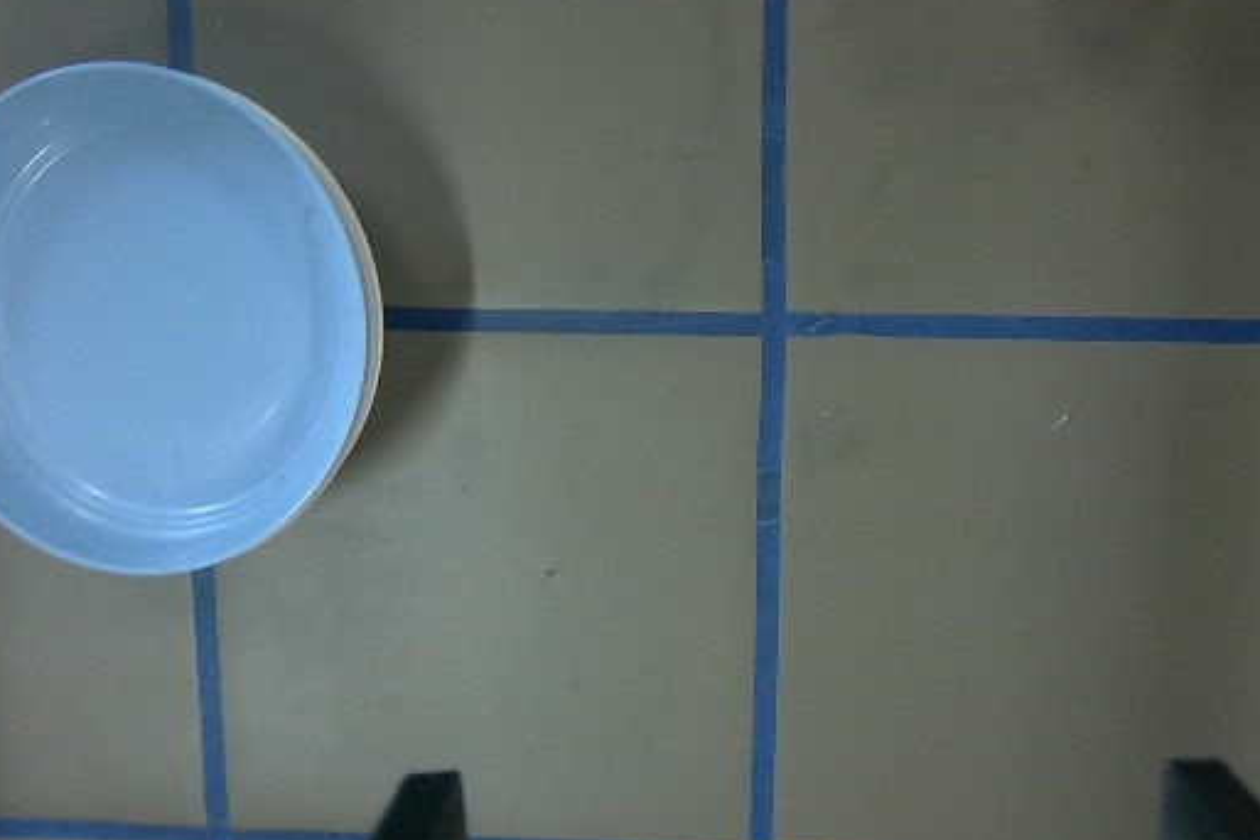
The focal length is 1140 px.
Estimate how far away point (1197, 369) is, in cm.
46.8
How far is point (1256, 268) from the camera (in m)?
0.462
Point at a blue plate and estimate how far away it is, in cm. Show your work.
Pixel: (158, 318)
Endpoints: (155, 67), (155, 573)
Size in pixels = 573 − 67 = 506 px
Real size ≈ 20.4 cm
Depth = focal length × real size ÷ size in pixels = 1140 × 20.4 ÷ 506 = 46.0 cm
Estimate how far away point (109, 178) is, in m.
0.472
